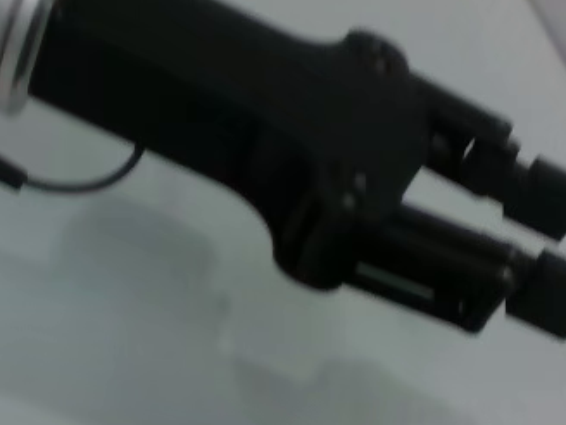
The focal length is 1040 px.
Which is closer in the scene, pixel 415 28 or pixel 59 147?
pixel 59 147

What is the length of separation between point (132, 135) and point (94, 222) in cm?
14.1

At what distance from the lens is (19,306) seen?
0.361 m

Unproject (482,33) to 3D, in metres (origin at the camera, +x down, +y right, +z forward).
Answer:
(-0.103, 0.115, 0.620)

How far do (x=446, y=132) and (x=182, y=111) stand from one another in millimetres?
86

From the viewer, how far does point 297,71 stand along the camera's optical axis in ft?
0.872

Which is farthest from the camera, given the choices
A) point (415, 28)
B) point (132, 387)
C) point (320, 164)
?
point (415, 28)

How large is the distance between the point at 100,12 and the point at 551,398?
256mm

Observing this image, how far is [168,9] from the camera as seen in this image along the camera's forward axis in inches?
10.41

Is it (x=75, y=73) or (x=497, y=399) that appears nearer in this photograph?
(x=75, y=73)

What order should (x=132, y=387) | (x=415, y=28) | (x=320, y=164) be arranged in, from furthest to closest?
(x=415, y=28), (x=132, y=387), (x=320, y=164)

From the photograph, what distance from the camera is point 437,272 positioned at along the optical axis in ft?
0.840

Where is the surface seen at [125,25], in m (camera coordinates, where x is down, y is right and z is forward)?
(-0.046, -0.039, 0.257)

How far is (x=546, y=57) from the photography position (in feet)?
2.046

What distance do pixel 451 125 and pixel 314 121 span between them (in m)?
0.061

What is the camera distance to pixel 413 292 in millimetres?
261

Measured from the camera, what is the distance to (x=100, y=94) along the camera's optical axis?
26.1 cm

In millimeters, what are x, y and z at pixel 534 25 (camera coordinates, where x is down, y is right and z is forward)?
(-112, 150, 647)

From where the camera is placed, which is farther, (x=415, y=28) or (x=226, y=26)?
(x=415, y=28)

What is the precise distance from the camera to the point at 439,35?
60.4 cm

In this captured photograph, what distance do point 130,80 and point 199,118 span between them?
19 millimetres

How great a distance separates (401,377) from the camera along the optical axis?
402mm

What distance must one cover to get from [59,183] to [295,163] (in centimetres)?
17.7
